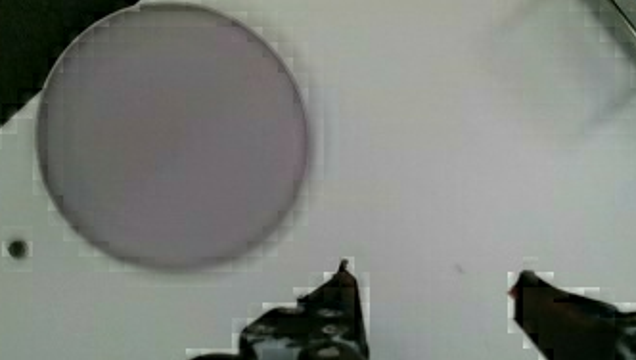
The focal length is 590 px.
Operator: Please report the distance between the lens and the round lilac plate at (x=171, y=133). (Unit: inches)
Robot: 19.8 inches.
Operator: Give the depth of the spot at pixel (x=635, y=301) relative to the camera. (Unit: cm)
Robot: 54.3 centimetres.
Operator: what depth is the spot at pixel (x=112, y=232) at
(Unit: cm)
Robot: 50.6 centimetres.
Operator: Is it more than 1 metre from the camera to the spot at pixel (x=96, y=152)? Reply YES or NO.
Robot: NO.
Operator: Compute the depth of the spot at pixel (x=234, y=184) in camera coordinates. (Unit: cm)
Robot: 51.0 centimetres.
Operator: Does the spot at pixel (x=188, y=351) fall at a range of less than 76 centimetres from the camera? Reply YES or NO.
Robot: YES.
